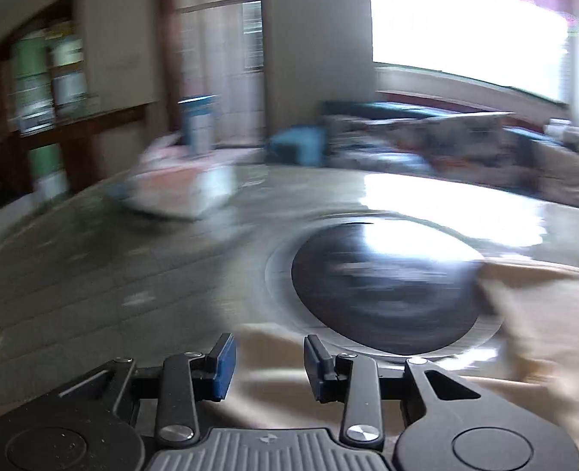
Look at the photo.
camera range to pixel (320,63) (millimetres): 1885
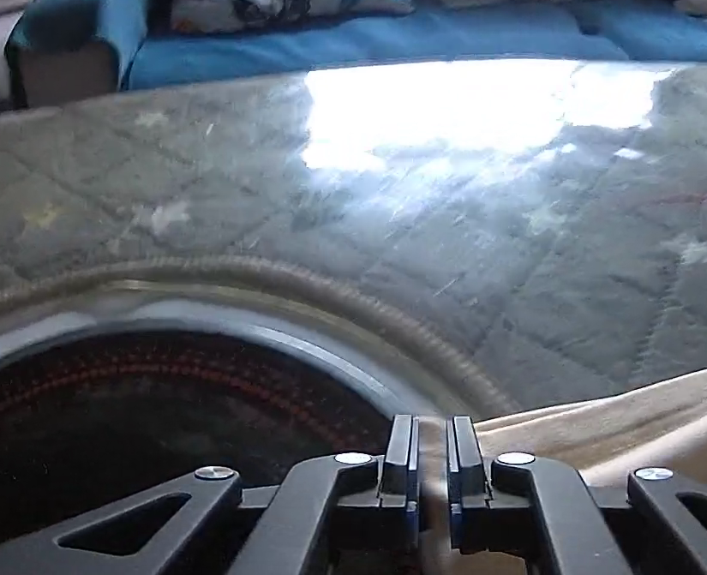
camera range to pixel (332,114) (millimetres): 363
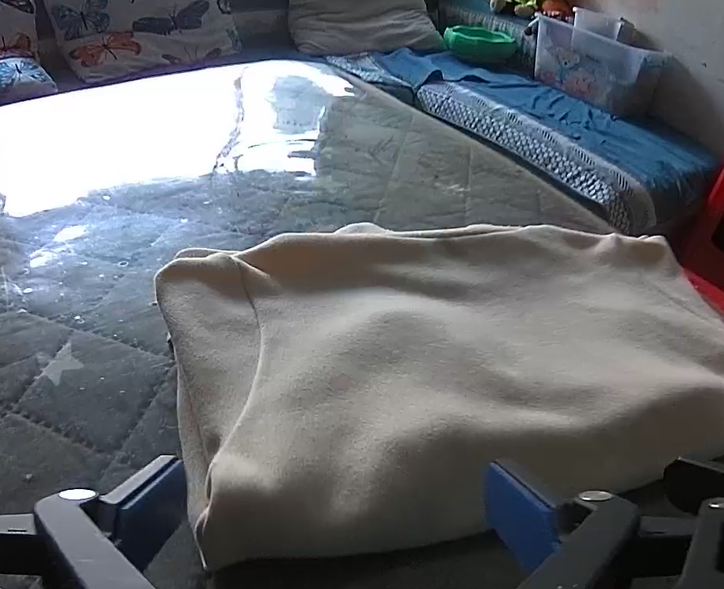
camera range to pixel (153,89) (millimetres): 517
